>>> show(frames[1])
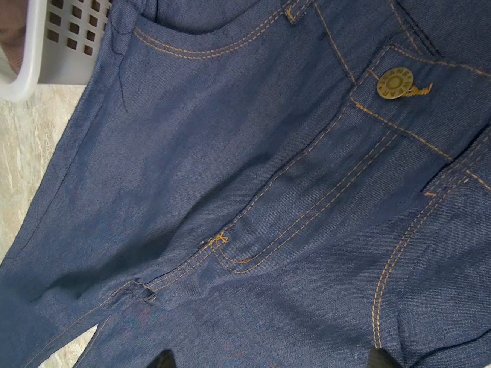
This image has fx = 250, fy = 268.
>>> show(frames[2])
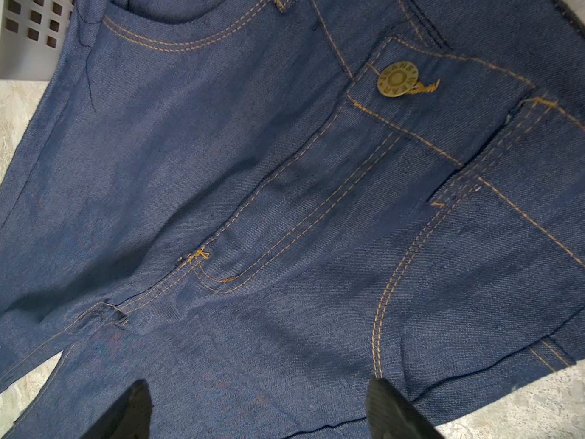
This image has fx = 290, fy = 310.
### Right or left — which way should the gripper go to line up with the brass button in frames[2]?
Right

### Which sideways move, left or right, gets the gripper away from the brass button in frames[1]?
Left

